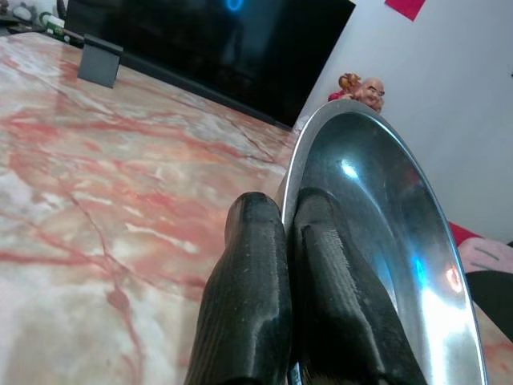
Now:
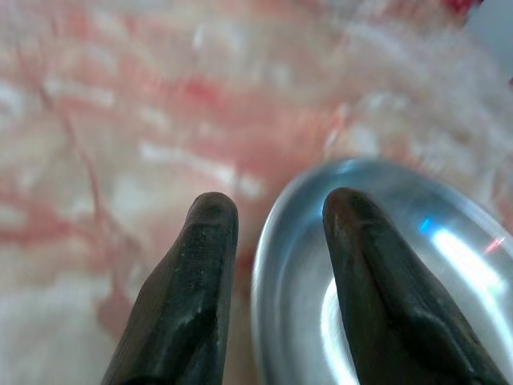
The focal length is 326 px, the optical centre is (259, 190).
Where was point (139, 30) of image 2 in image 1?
[125, 169]
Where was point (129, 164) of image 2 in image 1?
[121, 234]
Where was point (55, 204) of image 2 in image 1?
[83, 249]
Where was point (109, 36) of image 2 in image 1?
[107, 172]
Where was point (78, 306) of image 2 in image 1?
[97, 293]
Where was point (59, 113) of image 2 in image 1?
[82, 208]
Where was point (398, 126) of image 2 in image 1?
hidden
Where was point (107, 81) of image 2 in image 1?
[108, 194]
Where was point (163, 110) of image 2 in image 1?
[140, 209]
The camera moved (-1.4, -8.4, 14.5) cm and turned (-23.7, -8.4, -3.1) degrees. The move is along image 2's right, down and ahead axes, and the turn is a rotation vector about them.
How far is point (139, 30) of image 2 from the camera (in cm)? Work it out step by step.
In image 1: (125, 169)
Lens distortion: small
Without the rotation = (125, 169) rotated by (23.7, 8.4, 3.1) degrees = (171, 19)
Disparity in x = 171 - 139 = 32 px
Pixels from centre = 171 - 259 = -88 px
Depth = (focal length * move right - pixels from centre * move ahead) / disparity = (326 * (-1.4) - (-88) * 14.5) / 32 = (-456.4 - (-1276)) / 32 = 819.6 / 32 = 25.6 cm
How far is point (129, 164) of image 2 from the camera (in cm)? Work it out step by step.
In image 1: (121, 234)
Lens distortion: small
Without the rotation = (121, 234) rotated by (23.7, 8.4, 3.1) degrees = (173, 91)
Disparity in y = 91 - 164 = -73 px
Pixels from centre = 91 - 190 = -99 px
Depth = (focal length * move down - pixels from centre * move ahead) / disparity = (326 * (-8.4) - (-99) * 14.5) / (-73) = (-2738.4 - (-1435.5)) / (-73) = -1302.9 / (-73) = 17.8 cm
